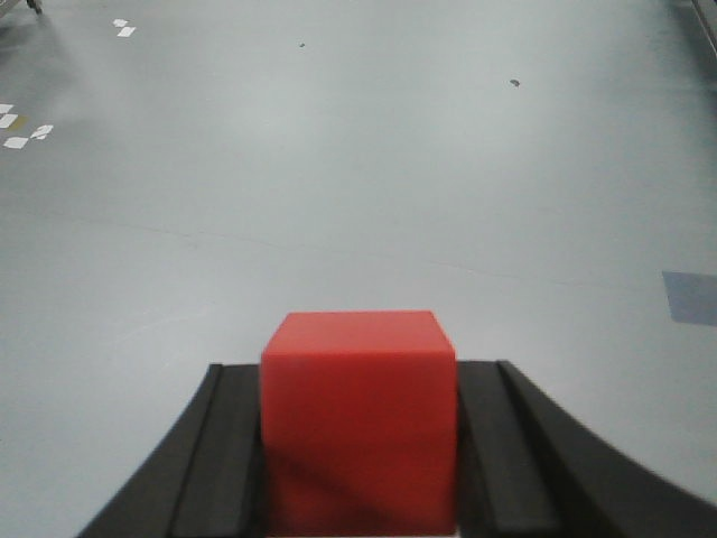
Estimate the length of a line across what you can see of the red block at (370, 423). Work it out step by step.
Real size ≈ 3.1 cm
Edge pixels: (262, 423), (456, 423)
Size in pixels = 456 - 262 = 194 px
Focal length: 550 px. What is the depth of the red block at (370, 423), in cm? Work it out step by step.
Depth = focal length · real size / size in pixels = 550 · 3.1 / 194 = 8.8 cm
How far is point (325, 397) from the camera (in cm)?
8.6
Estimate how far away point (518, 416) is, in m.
0.090
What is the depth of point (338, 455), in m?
0.089
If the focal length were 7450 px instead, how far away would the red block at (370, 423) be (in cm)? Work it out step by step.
Depth = focal length · real size / size in pixels = 7450 · 3.1 / 194 = 119.0 cm
